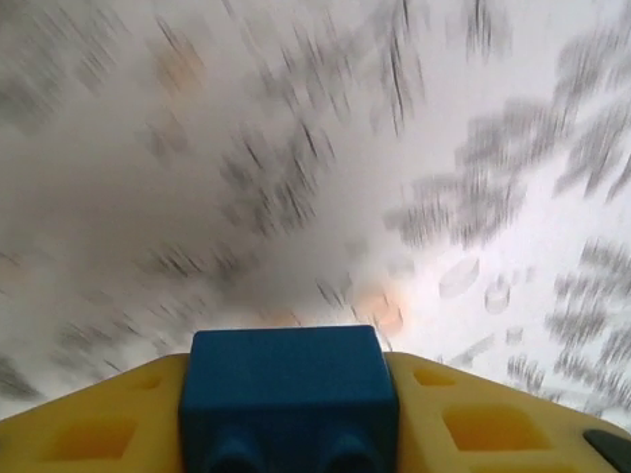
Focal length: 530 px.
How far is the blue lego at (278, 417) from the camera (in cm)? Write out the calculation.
Actual size ≈ 3.1 cm
Opposite edges: (179, 417), (398, 417)
Size in the image = 398 - 179 = 219 px
Distance from the camera = focal length * actual size / size in the image = 530 * 3.1 / 219 = 7.5 cm
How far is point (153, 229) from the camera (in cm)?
12.3
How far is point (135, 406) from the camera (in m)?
0.07
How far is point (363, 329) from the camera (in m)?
0.09
